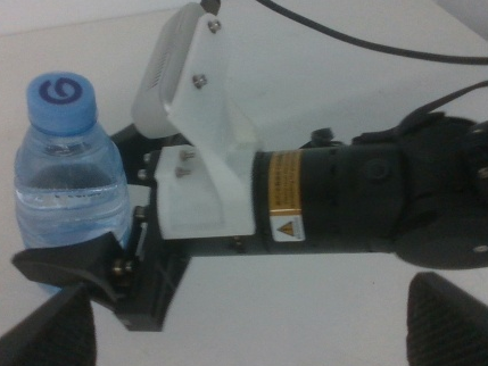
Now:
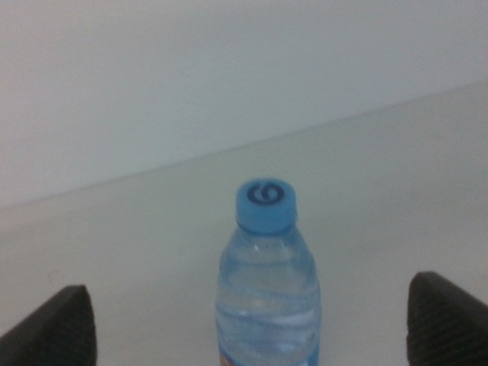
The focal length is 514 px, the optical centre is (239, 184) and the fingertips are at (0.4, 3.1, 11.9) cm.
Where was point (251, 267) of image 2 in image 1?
[50, 166]
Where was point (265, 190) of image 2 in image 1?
[60, 86]
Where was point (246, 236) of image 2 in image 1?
[42, 137]
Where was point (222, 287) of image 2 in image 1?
[20, 188]
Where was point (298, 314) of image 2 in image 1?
[105, 203]
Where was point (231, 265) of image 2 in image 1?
[28, 166]
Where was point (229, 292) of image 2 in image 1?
[28, 192]
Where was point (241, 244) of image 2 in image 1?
[37, 145]
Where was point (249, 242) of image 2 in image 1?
[46, 142]
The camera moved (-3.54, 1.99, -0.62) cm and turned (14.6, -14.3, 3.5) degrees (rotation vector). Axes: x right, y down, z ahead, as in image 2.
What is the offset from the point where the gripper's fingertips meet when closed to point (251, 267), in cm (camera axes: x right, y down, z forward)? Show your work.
Same point in image 1: (50, 166)
Lens distortion: small
Corrected for the turn = (50, 166) rotated by (-14.6, 14.3, -3.5) degrees = (187, 304)
Shift in x = 187 - 251 = -64 px
Pixels from centre = 187 - 239 = -52 px
Depth = (focal length × move right - pixels from centre × move ahead) / shift = (514 × (-3.54) - (-52) × (-0.62)) / (-64) = (-1819.56 - 32.24) / (-64) = -1851.8 / (-64) = 28.9 cm
Right of the camera = (x - centre x) × depth / focal length = (251 - 239) × 28.9 / 514 = 0.7 cm
Down from the camera = (y - centre y) × depth / focal length = (267 - 184) × 28.9 / 514 = 4.7 cm
From the fingertips = (right, down, depth) - fingertips = (0.7, 4.7, 28.9) - (0.4, 3.1, 11.9) = (0.3, 1.6, 17.0) cm
Between the fingers? no
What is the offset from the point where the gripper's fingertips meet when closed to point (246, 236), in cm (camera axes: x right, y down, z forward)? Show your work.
Same point in image 1: (42, 137)
Lens distortion: small
Corrected for the turn = (42, 137) rotated by (-14.6, 14.3, -3.5) degrees = (180, 276)
Shift in x = 180 - 246 = -66 px
Pixels from centre = 180 - 239 = -59 px
Depth = (focal length × move right - pixels from centre × move ahead) / shift = (514 × (-3.54) - (-59) × (-0.62)) / (-66) = (-1819.56 - 36.58) / (-66) = -1856.14 / (-66) = 28.1 cm
Right of the camera = (x - centre x) × depth / focal length = (246 - 239) × 28.1 / 514 = 0.4 cm
Down from the camera = (y - centre y) × depth / focal length = (236 - 184) × 28.1 / 514 = 2.8 cm
From the fingertips = (right, down, depth) - fingertips = (0.4, 2.8, 28.1) - (0.4, 3.1, 11.9) = (0.0, -0.3, 16.2) cm
Between the fingers? no
